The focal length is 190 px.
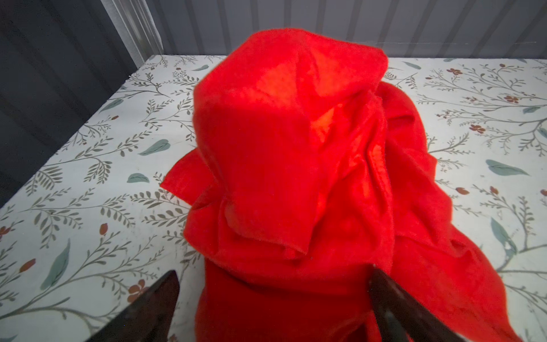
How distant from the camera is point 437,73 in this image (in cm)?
28.4

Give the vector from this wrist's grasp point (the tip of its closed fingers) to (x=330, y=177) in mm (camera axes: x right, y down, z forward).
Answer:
(36, -47, 23)

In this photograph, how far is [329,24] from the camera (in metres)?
0.333

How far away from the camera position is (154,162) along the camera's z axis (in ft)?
0.649

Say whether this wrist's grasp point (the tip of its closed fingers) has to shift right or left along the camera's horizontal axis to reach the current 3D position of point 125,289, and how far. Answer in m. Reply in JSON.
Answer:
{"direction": "left", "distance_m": 0.101}

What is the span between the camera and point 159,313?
0.081 meters

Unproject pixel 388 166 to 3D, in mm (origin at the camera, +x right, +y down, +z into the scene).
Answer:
(70, -3, 117)

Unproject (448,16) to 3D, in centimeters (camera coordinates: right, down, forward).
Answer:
(28.4, -23.4, 31.0)

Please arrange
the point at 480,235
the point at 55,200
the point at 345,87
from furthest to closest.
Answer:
the point at 55,200 > the point at 480,235 > the point at 345,87

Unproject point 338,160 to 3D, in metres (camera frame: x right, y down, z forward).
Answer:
(0.039, -0.006, 0.117)

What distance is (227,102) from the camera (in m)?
0.071

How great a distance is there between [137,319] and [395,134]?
172 mm

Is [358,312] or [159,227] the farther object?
[159,227]

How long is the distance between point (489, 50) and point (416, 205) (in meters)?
0.440

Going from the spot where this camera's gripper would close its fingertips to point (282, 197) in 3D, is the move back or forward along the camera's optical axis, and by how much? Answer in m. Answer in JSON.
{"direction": "back", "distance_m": 0.017}

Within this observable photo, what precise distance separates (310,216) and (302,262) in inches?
0.80

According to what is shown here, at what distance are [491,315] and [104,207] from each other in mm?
288

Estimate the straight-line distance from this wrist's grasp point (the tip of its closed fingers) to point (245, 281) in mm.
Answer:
16

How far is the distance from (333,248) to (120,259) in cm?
15.4

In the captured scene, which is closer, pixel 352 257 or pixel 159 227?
pixel 352 257

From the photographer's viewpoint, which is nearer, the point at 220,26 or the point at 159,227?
the point at 159,227

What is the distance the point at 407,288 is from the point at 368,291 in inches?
1.11

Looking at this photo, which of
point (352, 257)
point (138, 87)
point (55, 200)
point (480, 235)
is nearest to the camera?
point (352, 257)

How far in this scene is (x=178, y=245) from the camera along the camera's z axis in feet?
0.486

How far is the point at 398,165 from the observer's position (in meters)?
0.115

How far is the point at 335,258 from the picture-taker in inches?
3.51

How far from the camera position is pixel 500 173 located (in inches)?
7.05
